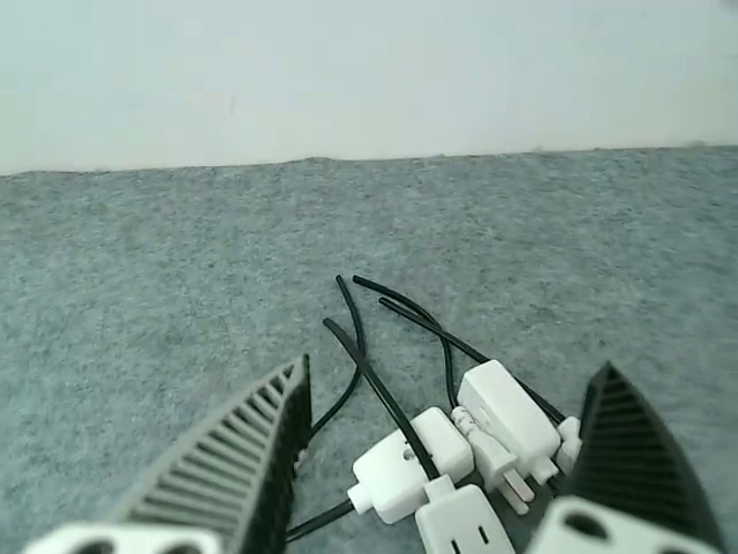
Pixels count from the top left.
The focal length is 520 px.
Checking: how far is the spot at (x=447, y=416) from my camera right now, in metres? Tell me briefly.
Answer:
The distance from the camera to the spot at (x=447, y=416) is 0.243 metres.
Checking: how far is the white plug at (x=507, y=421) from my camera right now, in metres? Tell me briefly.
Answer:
The distance from the camera to the white plug at (x=507, y=421) is 0.213 metres.
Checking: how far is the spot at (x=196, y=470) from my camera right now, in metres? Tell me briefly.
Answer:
The distance from the camera to the spot at (x=196, y=470) is 0.086 metres.
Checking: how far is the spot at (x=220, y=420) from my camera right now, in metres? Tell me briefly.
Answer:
The distance from the camera to the spot at (x=220, y=420) is 0.097 metres.
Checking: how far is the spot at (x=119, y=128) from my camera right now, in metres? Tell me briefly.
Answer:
The distance from the camera to the spot at (x=119, y=128) is 0.429 metres.
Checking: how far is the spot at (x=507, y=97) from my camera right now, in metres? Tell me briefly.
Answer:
The distance from the camera to the spot at (x=507, y=97) is 0.378 metres.
